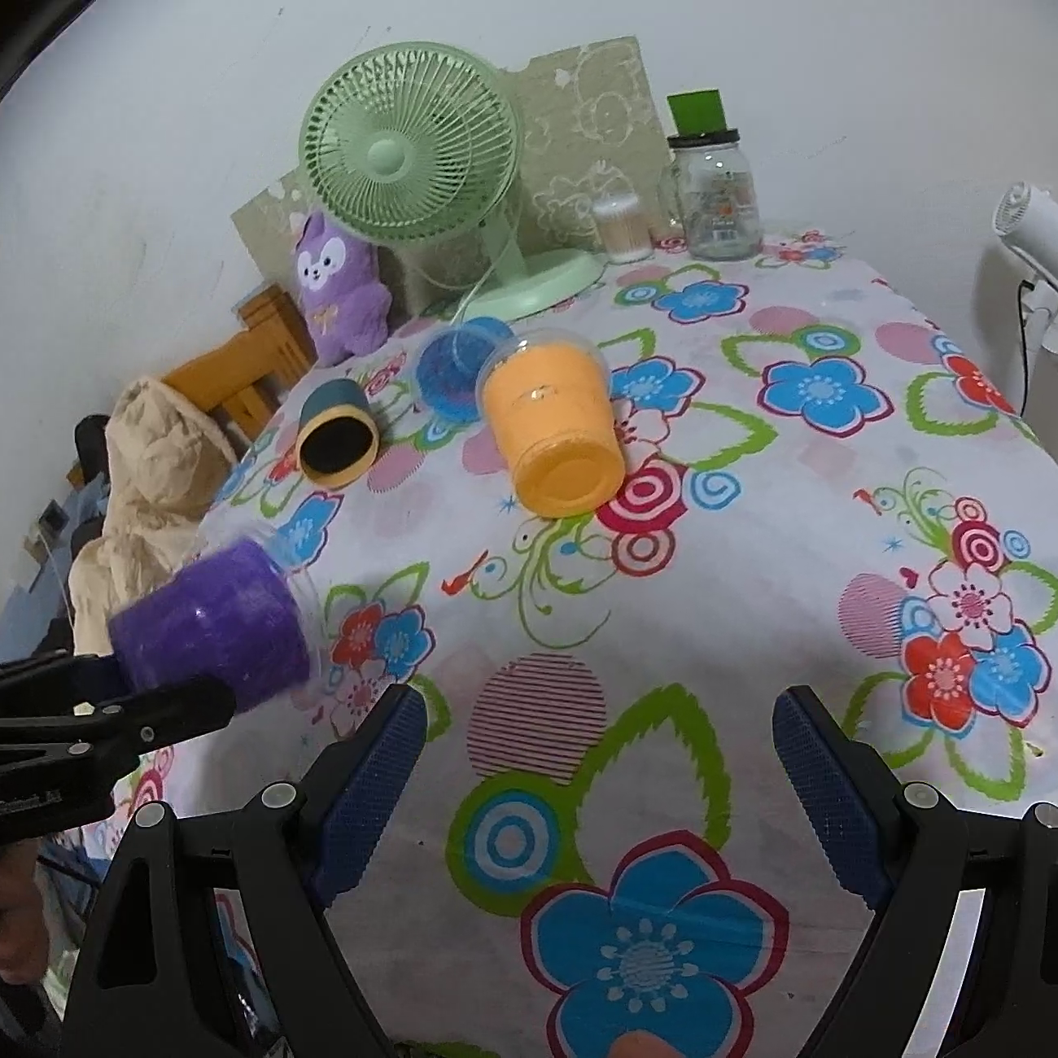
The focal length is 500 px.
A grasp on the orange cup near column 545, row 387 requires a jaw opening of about 59 millimeters.
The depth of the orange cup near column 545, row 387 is 228 millimeters.
